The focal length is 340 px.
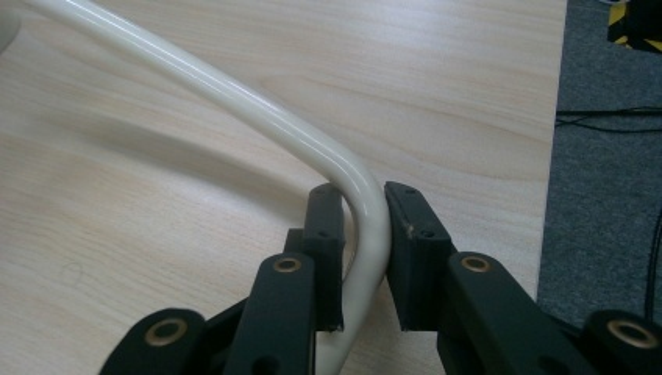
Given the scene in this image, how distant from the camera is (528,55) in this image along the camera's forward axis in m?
0.16

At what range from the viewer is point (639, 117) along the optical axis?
3.004ft

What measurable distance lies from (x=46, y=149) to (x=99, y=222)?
0.05 metres

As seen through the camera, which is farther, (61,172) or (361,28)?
(361,28)

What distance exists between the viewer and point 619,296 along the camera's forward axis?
2.438 feet

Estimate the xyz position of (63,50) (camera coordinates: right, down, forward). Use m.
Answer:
(-0.141, -0.072, 0.177)

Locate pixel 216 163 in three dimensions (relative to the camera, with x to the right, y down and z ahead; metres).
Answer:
(-0.048, -0.010, 0.143)

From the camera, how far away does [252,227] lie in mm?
129

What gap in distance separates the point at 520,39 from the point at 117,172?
193 mm

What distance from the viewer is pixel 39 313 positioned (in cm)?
12.1

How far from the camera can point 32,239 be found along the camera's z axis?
13.3 cm

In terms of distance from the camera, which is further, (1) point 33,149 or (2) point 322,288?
(1) point 33,149

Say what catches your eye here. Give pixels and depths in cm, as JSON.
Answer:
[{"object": "cream bar", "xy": [367, 227], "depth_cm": 8.5}]

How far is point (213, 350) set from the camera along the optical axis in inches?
2.36

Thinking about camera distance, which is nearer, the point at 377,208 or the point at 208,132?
the point at 377,208

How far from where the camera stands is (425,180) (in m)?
0.13

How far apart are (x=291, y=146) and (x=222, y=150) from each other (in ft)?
0.22

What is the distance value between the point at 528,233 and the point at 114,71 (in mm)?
200
